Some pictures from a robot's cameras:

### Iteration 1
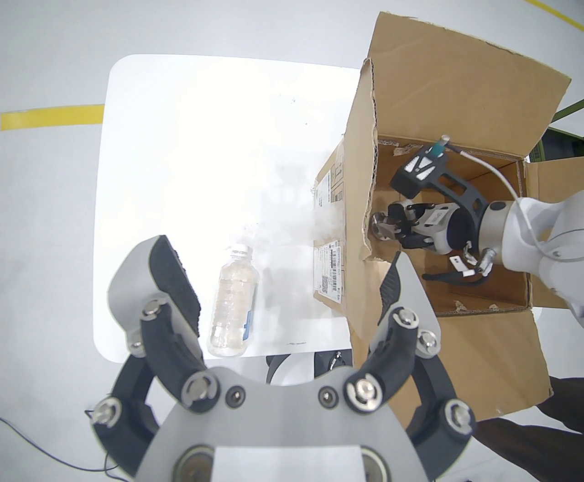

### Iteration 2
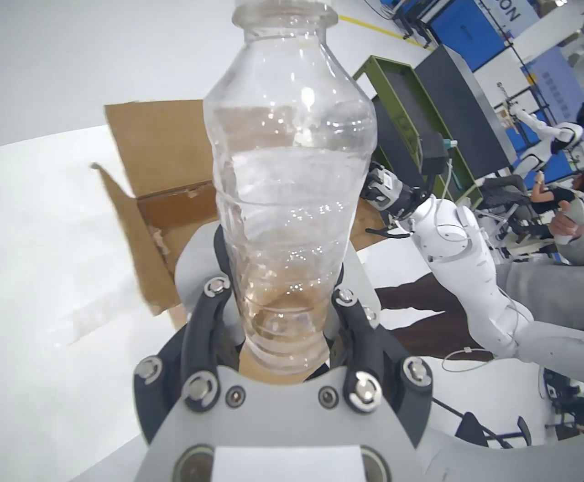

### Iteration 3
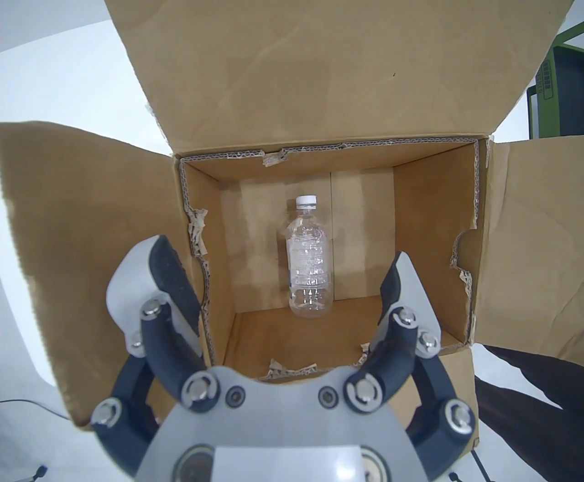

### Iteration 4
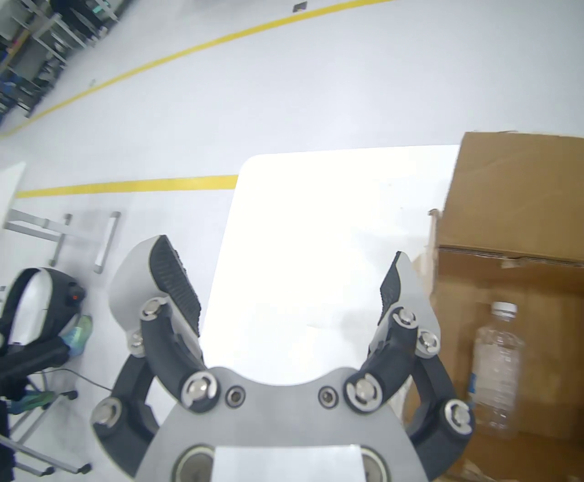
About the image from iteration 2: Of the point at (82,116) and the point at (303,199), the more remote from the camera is the point at (82,116).
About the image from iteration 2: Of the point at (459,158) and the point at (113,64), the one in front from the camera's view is the point at (459,158).
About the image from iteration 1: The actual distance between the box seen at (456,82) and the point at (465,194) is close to 14 centimetres.
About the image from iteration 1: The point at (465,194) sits 23 centimetres from the camera.
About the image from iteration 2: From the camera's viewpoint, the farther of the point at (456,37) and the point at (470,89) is the point at (456,37).
